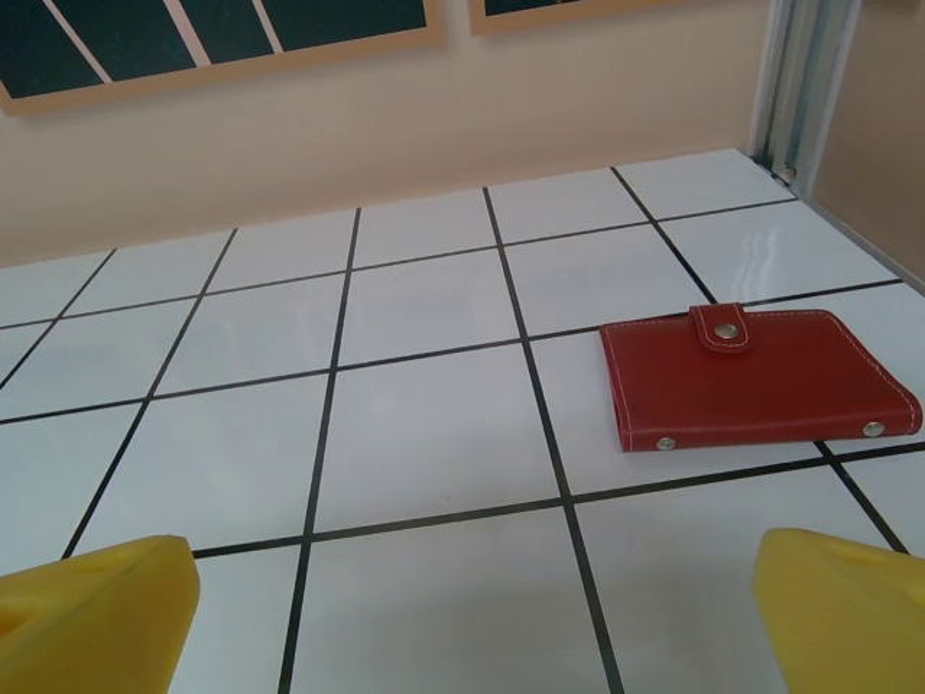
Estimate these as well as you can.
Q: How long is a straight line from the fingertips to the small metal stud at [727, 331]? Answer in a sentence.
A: The small metal stud at [727, 331] sits 7.6 inches from the gripper's fingertips.
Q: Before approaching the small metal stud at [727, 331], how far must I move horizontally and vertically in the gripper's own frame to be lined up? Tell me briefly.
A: You'd move 4.4 inches right and 1.1 inches down.
